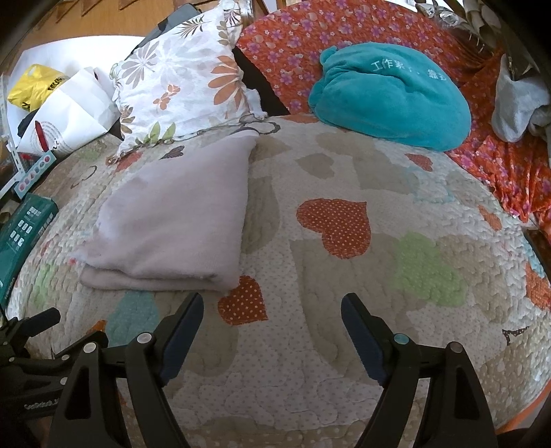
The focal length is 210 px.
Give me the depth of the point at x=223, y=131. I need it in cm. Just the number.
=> 43.5
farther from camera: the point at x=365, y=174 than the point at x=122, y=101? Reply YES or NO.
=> NO
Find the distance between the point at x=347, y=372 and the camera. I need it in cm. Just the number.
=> 11.7
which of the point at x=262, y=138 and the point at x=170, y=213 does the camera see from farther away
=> point at x=262, y=138
